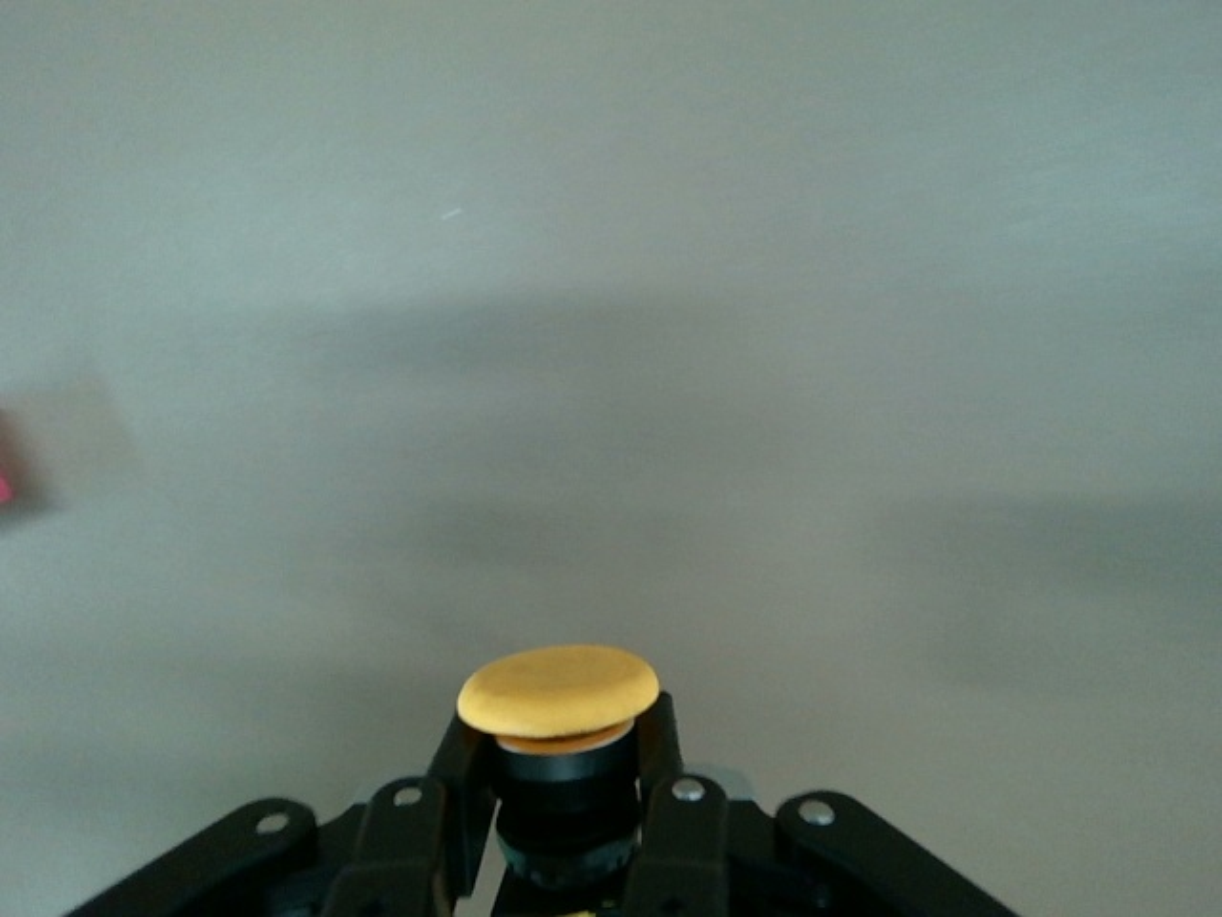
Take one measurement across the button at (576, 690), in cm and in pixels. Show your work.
Actual size ≈ 4.0 cm
Edge pixels: (458, 699), (660, 685)
Size in pixels = √((660 − 458)² + (699 − 685)²) = 202 px
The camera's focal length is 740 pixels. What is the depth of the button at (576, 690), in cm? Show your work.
Distance = focal length × actual size / size in pixels = 740 × 4.0 / 202 = 14.7 cm
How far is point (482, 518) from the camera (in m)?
0.356
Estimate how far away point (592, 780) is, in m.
0.131
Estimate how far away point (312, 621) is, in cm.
39.7
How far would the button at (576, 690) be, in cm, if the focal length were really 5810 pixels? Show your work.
Distance = focal length × actual size / size in pixels = 5810 × 4.0 / 202 = 115.0 cm
